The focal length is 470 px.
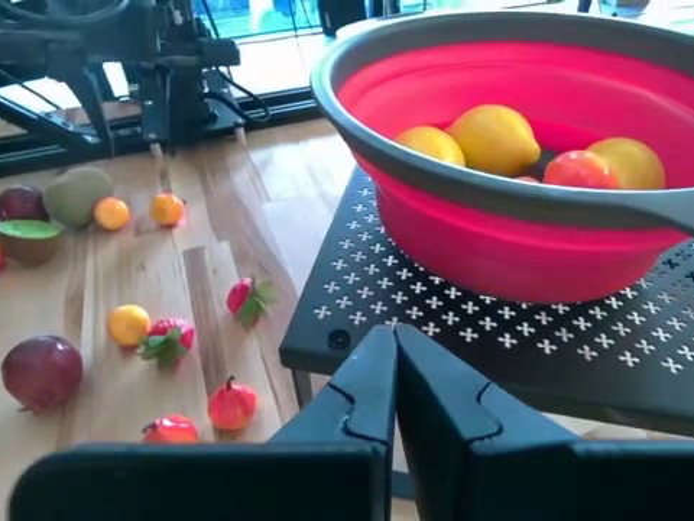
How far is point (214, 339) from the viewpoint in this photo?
0.373m

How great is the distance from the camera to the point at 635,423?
0.570 feet

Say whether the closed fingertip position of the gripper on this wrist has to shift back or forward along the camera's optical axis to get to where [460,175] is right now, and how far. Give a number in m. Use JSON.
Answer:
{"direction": "forward", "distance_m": 0.031}

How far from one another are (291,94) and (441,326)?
566 mm

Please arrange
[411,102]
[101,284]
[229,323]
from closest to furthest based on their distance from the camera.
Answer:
[411,102] → [229,323] → [101,284]

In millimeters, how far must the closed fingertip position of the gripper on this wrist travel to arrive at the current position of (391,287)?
110

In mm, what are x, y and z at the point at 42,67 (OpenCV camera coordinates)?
(-238, -151, 367)

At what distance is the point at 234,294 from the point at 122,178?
11.18 inches

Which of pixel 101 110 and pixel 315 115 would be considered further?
pixel 315 115

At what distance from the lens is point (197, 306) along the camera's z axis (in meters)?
0.400

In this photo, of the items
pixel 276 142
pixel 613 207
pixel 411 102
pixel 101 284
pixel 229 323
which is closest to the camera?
pixel 613 207

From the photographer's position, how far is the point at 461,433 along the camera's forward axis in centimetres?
6.0

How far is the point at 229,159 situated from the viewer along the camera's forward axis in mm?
583

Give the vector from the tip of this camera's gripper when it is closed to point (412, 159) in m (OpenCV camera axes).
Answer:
(0.008, -0.050, 0.039)

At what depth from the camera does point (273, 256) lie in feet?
1.454

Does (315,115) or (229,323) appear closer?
(229,323)

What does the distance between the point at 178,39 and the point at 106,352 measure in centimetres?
35.7

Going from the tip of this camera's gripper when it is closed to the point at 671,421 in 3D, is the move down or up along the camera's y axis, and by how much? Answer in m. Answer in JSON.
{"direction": "down", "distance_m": 0.042}

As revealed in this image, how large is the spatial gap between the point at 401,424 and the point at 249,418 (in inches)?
9.54

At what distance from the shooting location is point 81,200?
18.47 inches

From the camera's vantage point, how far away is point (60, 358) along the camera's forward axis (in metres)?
0.321

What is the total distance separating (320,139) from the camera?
61.4 cm

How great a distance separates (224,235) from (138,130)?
240 mm

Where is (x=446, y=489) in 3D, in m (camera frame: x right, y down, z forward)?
(0.014, 0.033, 0.067)

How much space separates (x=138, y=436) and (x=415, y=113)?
0.894ft

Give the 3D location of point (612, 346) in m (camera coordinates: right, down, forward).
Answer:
(0.110, 0.036, 0.191)

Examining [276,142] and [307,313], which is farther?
[276,142]
